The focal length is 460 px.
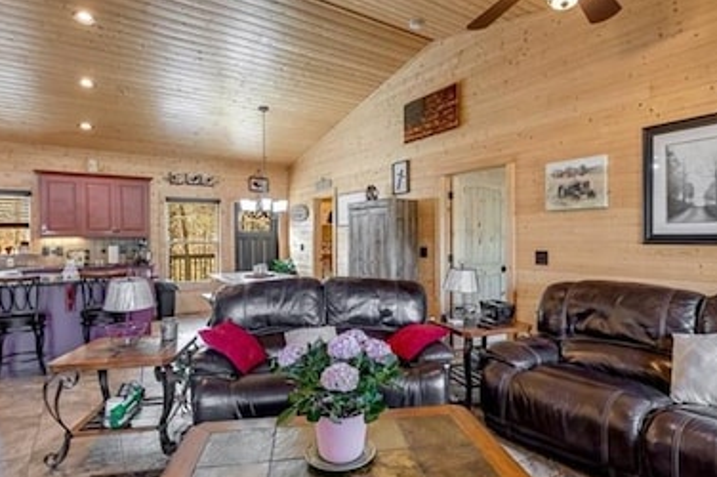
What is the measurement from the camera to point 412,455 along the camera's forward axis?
1.82m

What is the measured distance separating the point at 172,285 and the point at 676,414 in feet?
23.1

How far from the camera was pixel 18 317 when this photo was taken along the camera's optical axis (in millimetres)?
4680

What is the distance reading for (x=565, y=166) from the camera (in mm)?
3951

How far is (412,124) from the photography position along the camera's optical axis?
18.6 ft

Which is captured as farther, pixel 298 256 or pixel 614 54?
pixel 298 256

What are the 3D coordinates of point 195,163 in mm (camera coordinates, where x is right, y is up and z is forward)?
(-2912, 1361, 8439)

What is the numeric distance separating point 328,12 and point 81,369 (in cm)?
374

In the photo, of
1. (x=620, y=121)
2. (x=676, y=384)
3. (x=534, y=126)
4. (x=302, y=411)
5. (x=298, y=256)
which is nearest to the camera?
(x=302, y=411)

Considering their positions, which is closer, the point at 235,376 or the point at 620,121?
the point at 235,376

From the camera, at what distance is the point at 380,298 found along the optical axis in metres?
3.73

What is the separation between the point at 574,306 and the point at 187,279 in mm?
7074

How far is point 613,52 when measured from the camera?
141 inches

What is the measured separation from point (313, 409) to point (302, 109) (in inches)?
221

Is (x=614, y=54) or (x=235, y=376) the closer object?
(x=235, y=376)

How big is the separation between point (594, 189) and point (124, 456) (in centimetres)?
397

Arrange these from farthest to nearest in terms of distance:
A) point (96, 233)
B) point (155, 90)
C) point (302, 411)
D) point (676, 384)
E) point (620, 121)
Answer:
point (96, 233) > point (155, 90) > point (620, 121) > point (676, 384) > point (302, 411)

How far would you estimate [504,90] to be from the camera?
4523 mm

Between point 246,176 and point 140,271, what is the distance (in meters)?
2.75

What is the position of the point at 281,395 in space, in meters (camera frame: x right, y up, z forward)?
(-0.45, -0.93, 2.74)

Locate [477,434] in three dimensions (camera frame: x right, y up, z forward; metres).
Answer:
(0.53, -0.85, 1.97)

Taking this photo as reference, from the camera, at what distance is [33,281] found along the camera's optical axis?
4.84 metres

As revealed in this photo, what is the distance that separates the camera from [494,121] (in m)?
4.63
